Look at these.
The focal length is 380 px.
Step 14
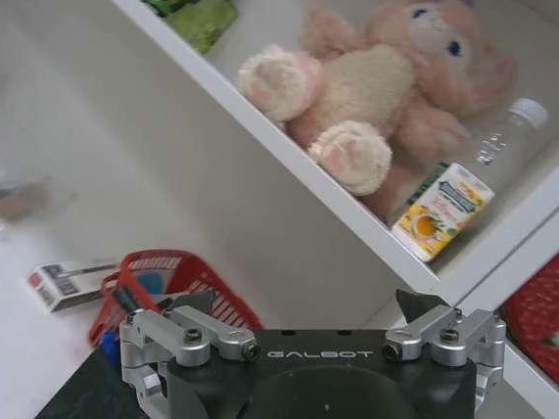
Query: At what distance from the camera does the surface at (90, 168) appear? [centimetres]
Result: Roughly 68.3 centimeters.
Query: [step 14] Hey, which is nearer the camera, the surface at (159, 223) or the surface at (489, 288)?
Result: The surface at (489, 288).
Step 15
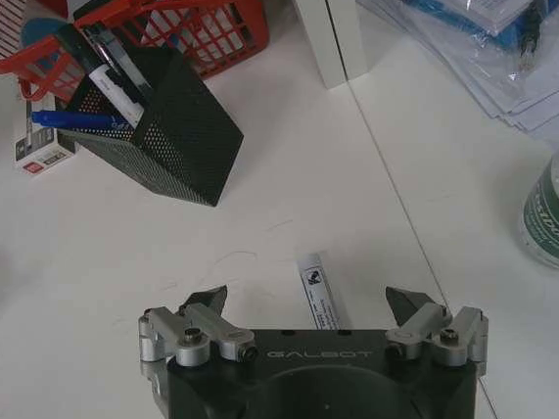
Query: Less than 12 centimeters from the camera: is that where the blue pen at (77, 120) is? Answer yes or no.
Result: No.
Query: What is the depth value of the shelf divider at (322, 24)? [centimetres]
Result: Roughly 26.8 centimeters.
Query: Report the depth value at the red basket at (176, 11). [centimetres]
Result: Roughly 29.7 centimeters.
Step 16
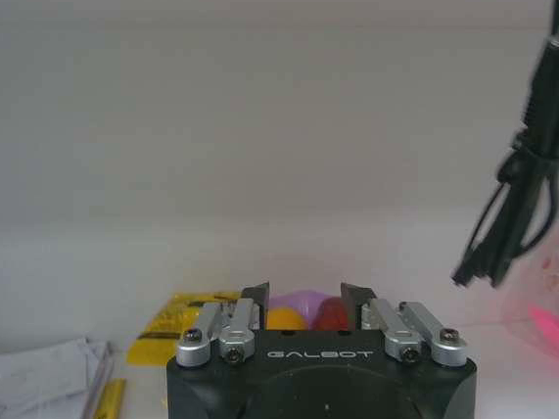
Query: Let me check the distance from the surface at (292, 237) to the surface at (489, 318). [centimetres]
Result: Roughly 26.8 centimeters.
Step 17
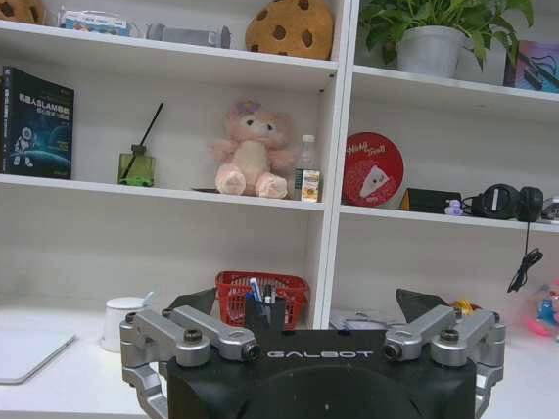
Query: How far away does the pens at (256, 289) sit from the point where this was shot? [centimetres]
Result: Roughly 91.4 centimeters.
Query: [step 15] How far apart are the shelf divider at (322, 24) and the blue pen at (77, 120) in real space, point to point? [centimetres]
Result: Roughly 18.1 centimeters.
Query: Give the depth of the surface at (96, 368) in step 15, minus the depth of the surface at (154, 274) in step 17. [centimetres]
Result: -82.9 centimeters.
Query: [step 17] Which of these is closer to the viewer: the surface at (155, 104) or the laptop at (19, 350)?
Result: The laptop at (19, 350).
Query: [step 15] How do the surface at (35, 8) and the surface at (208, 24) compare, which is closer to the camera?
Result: The surface at (208, 24).
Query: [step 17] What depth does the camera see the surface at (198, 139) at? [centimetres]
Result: Roughly 113.1 centimeters.
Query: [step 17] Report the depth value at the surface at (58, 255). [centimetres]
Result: Roughly 111.7 centimeters.
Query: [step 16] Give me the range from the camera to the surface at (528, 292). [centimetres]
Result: Roughly 46.4 centimeters.
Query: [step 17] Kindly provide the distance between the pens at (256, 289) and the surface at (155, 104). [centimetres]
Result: Roughly 61.4 centimeters.
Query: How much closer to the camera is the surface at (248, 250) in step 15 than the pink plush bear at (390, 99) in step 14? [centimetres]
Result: 11.5 centimeters.
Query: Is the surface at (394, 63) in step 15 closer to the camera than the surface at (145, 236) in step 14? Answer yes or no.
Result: Yes.
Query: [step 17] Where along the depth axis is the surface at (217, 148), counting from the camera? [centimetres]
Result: Roughly 102.9 centimeters.
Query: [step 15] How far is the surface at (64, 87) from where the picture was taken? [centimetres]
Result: Roughly 32.9 centimeters.
